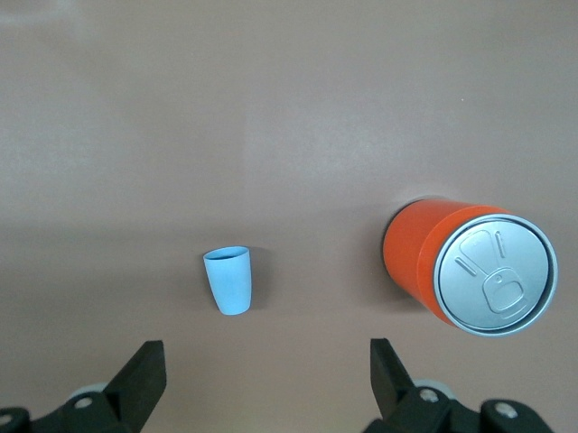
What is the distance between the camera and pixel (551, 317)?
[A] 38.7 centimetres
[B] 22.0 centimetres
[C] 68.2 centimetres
[C] 68.2 centimetres
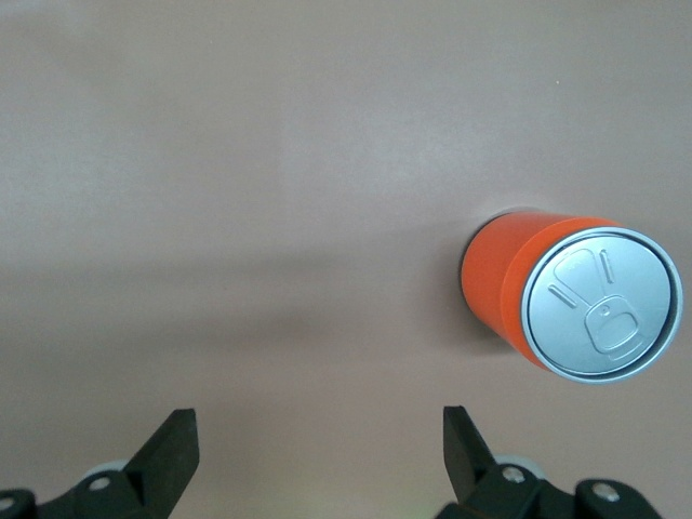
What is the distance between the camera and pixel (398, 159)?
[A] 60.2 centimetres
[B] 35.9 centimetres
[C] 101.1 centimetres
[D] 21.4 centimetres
[A] 60.2 centimetres
